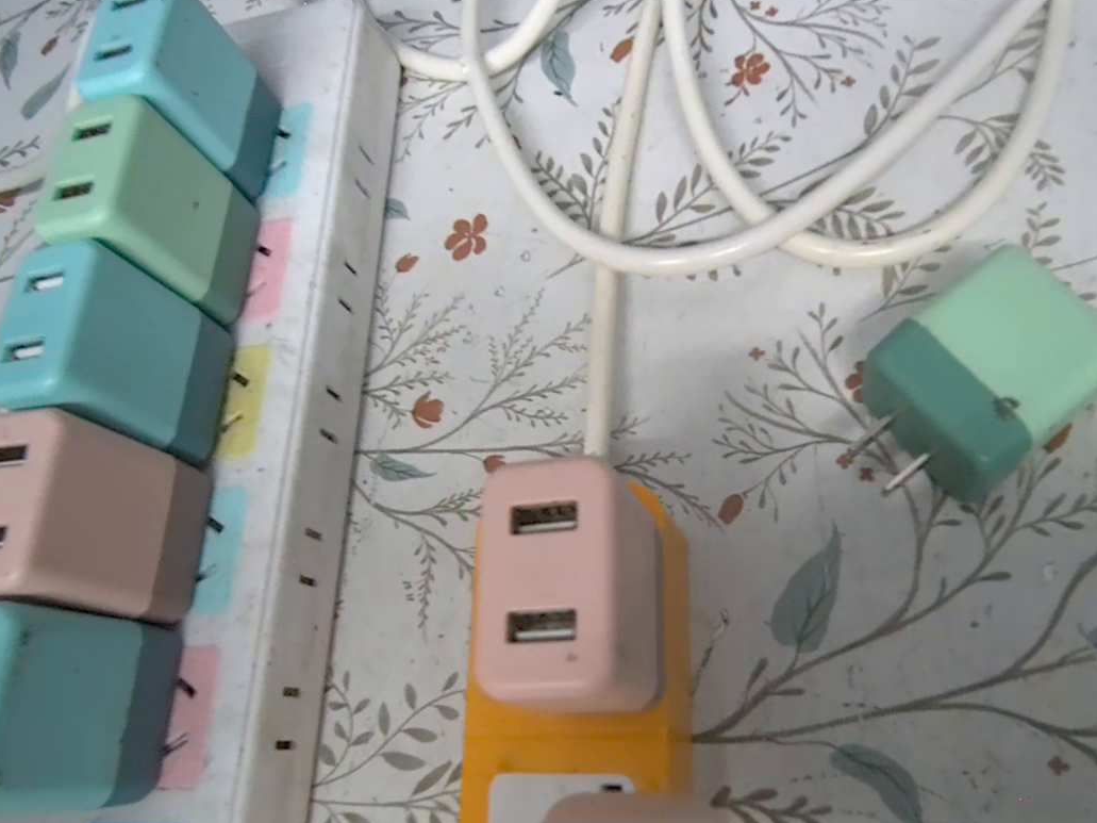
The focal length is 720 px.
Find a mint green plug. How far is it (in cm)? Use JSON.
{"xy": [984, 372], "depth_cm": 16.8}
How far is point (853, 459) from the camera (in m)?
0.197
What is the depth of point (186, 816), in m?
0.179
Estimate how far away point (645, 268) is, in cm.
21.1
